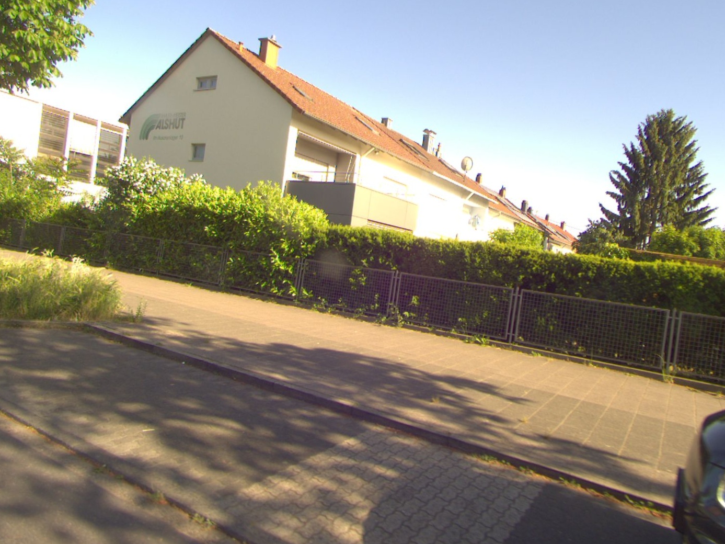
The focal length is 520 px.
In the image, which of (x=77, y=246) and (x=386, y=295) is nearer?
(x=386, y=295)

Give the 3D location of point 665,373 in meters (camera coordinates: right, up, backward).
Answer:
(4.93, -1.59, -8.12)

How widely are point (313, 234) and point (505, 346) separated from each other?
5058 millimetres

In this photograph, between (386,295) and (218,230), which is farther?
(218,230)

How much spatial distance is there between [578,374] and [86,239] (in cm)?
1527

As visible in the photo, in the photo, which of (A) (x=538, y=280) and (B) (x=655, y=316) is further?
(A) (x=538, y=280)

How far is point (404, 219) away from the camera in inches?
762

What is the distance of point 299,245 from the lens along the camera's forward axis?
473 inches

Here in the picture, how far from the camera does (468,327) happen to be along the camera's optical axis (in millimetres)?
9627

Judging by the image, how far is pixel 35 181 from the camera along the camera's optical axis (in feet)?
59.4

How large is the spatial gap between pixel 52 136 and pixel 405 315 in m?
40.3

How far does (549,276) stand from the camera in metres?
8.95

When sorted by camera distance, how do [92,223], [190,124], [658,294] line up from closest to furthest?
[658,294] < [92,223] < [190,124]

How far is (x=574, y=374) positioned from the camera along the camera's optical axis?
7.62 metres

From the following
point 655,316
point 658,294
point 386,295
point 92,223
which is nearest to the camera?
point 655,316

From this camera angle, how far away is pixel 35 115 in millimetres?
39634

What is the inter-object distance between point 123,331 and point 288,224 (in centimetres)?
548

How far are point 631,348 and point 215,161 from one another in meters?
16.9

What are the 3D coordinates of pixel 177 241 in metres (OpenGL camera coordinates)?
(-4.94, 0.78, -14.21)

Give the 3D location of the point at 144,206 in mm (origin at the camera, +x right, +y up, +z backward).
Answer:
(-6245, 1802, -15194)

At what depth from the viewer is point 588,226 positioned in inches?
1765

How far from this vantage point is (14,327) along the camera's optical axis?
7046 millimetres

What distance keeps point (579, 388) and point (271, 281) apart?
303 inches
